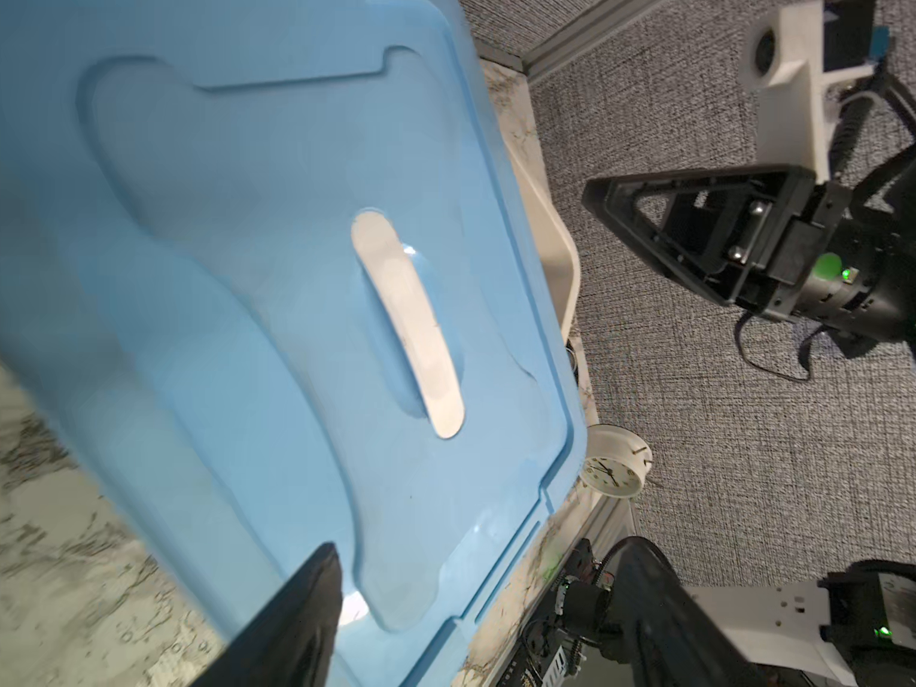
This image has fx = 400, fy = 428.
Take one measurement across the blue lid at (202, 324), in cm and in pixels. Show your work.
Real size ~ 23.9 cm
Opposite edges: (20, 379), (528, 227)
Size in the image = sqrt((528 - 20)**2 + (379 - 227)**2) = 530 px
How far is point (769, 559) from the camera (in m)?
0.713
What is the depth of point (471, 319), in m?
0.238
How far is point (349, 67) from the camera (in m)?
0.183
